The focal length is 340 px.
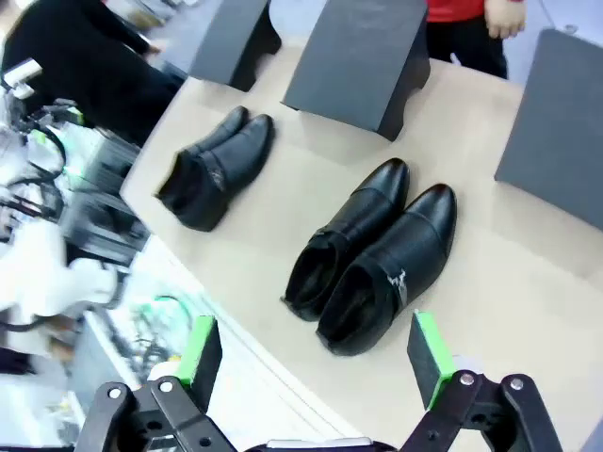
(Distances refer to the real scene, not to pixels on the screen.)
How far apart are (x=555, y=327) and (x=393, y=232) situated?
0.254m

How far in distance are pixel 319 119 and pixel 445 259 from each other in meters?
0.354

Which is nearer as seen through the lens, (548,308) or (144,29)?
(548,308)

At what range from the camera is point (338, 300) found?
0.407 m

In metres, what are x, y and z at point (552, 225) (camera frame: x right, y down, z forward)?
(0.337, -0.009, 0.373)

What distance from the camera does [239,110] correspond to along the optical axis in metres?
0.694

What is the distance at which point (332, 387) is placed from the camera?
46.6 cm

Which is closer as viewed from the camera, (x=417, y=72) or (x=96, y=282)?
(x=417, y=72)

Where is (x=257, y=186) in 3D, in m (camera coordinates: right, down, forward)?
(-0.086, -0.088, 0.653)

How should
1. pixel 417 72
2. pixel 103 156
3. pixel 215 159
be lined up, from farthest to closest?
pixel 103 156 → pixel 215 159 → pixel 417 72

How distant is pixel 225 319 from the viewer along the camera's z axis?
30.76 inches

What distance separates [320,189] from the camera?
0.577 m

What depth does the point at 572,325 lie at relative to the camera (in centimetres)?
32.5

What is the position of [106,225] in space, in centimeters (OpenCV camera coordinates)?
(-122.0, -4.2, 189.4)

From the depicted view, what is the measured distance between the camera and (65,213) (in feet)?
5.065

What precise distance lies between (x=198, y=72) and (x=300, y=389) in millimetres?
785

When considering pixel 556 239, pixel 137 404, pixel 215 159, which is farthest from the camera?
pixel 215 159

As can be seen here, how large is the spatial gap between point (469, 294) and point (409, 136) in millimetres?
267

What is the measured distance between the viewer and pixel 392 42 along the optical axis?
1.537 ft

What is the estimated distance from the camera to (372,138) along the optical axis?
0.553m

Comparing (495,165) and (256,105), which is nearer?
(495,165)

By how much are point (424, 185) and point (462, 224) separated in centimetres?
8.4

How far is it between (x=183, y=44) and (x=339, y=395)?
3504 millimetres
